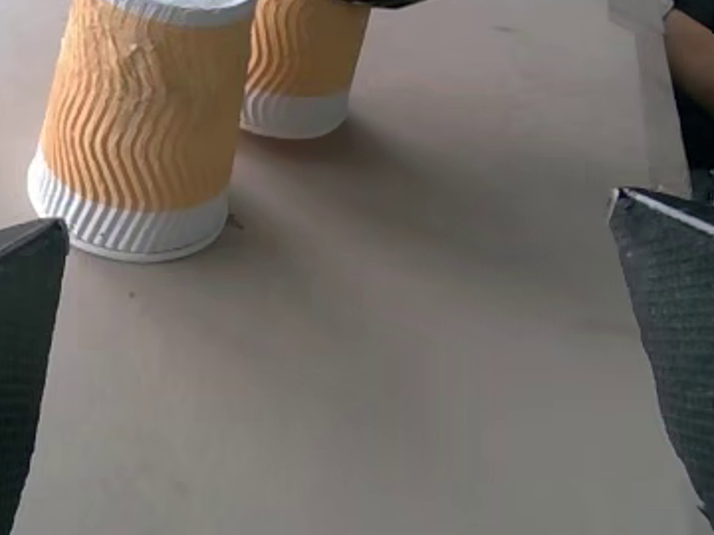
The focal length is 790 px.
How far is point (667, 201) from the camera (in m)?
0.09
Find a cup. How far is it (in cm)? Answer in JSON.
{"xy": [137, 143], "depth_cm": 22.6}
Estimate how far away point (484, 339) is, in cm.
25.5
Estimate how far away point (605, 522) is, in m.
0.21
